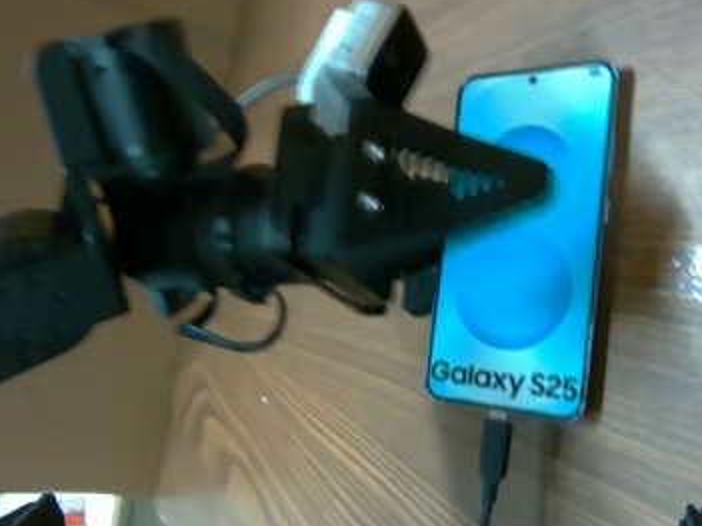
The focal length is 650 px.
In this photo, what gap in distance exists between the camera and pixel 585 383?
0.791 ft

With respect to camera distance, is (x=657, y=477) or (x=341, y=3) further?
(x=341, y=3)

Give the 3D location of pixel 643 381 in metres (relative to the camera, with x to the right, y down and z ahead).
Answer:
(0.105, 0.043, 0.227)

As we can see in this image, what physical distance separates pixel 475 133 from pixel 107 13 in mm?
754

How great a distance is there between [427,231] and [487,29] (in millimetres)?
178

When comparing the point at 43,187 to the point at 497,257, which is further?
the point at 43,187

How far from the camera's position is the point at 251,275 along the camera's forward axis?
0.872 ft

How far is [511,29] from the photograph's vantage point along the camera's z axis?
33.8 centimetres

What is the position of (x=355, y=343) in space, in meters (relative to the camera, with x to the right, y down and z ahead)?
(0.003, 0.054, 0.436)

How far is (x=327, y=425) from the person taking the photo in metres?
0.454

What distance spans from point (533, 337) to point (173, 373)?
0.754 meters

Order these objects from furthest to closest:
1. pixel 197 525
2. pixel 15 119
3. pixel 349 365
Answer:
pixel 15 119
pixel 197 525
pixel 349 365

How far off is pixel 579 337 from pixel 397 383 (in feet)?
0.502

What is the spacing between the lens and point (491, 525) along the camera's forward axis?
0.931ft

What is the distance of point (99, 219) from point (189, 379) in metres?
0.628

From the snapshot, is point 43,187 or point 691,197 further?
point 43,187

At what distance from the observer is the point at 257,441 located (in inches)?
22.73

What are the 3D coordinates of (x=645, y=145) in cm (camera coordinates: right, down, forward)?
(11.3, -4.5, 24.6)

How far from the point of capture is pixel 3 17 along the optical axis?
2.759 feet

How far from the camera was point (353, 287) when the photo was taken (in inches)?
10.70

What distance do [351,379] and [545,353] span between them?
0.201 meters

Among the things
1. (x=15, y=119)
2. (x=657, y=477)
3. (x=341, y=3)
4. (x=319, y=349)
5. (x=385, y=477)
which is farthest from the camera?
(x=15, y=119)

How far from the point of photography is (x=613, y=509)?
228 mm
